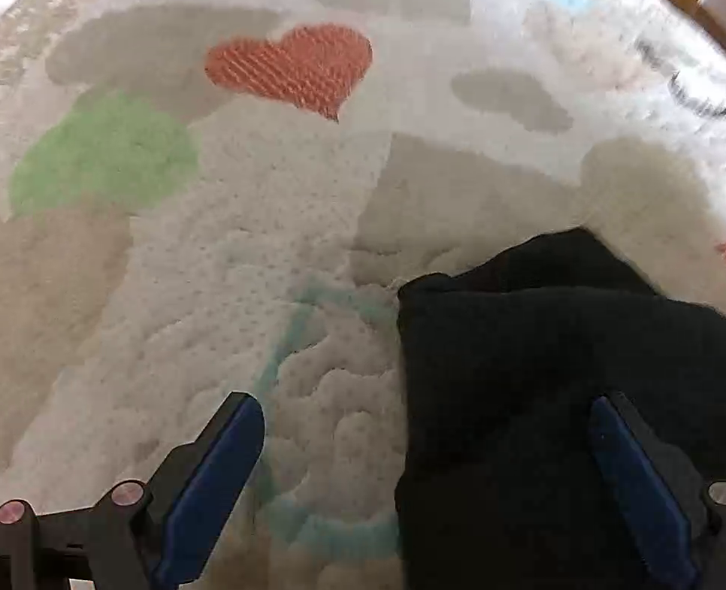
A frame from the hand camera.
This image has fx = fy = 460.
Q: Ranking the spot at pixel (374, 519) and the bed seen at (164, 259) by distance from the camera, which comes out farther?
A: the bed seen at (164, 259)
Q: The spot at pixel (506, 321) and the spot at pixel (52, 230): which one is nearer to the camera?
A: the spot at pixel (506, 321)
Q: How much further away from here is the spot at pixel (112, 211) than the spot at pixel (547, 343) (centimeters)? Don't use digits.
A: four centimetres
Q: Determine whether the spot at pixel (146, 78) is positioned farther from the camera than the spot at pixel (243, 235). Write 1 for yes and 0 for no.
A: 1
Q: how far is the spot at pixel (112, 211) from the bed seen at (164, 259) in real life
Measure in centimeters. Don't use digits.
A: four centimetres
